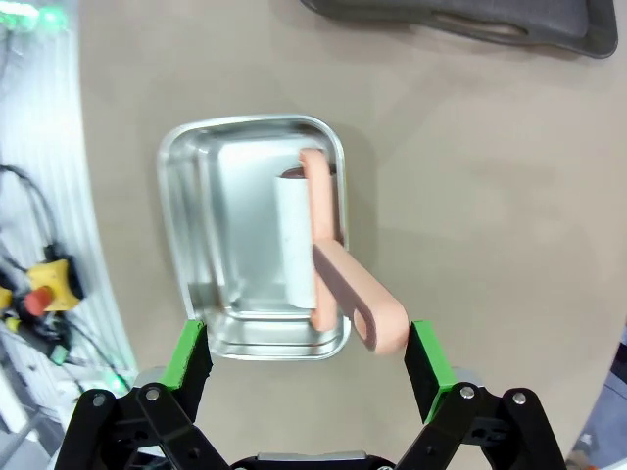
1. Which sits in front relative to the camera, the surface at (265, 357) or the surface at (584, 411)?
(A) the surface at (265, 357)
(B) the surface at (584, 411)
(A) the surface at (265, 357)
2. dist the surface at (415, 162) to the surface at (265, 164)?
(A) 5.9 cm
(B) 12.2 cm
(B) 12.2 cm
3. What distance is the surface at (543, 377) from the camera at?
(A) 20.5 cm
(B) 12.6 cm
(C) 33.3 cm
(C) 33.3 cm
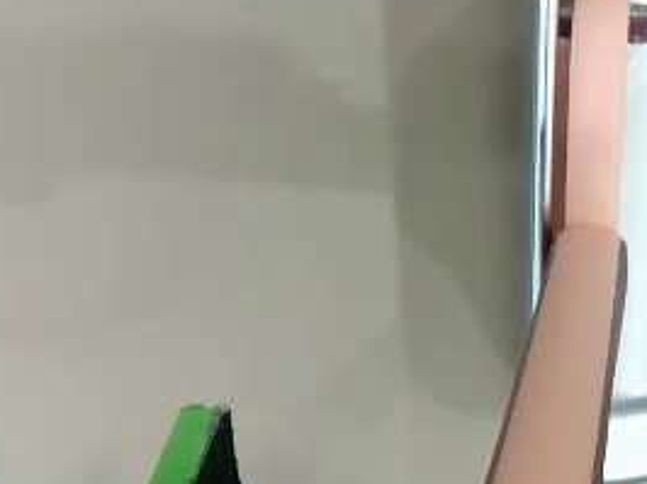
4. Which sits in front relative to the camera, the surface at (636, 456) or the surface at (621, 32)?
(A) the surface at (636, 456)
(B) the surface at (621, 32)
(B) the surface at (621, 32)
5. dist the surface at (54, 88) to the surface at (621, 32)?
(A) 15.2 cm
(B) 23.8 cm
(A) 15.2 cm
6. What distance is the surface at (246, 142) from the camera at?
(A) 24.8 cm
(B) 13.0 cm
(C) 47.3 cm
(A) 24.8 cm
